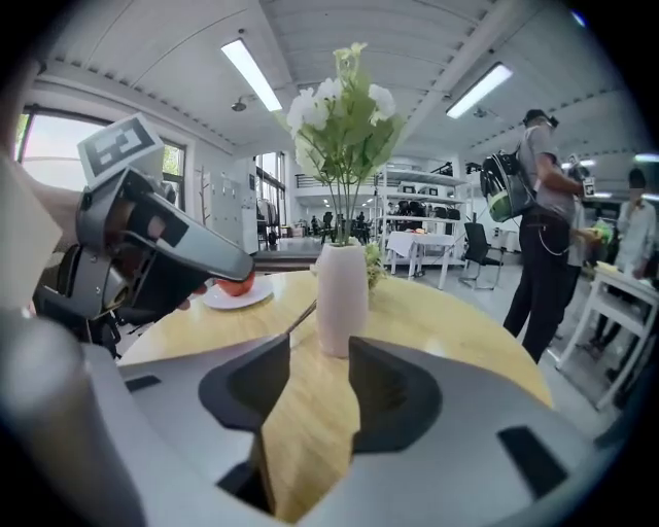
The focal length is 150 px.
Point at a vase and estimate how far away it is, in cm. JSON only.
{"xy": [342, 312], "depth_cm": 14.3}
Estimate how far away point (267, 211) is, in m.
4.39
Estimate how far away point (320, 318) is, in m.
0.16
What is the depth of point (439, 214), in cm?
255.0
